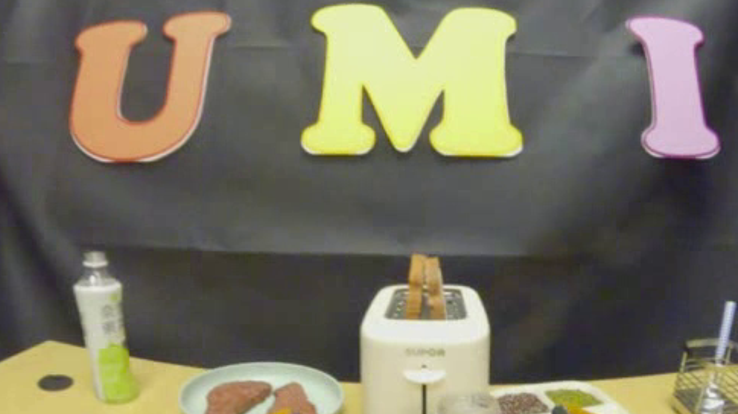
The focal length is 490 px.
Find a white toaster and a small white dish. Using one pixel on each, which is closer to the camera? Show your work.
White toaster: at (425, 353), depth ≈ 41.6 cm
Small white dish: at (248, 372), depth ≈ 60.1 cm
Compare the depths: 41.6 < 60.1
Answer: white toaster
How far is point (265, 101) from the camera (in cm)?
72.2
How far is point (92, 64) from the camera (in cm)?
66.8
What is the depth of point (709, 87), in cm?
77.6
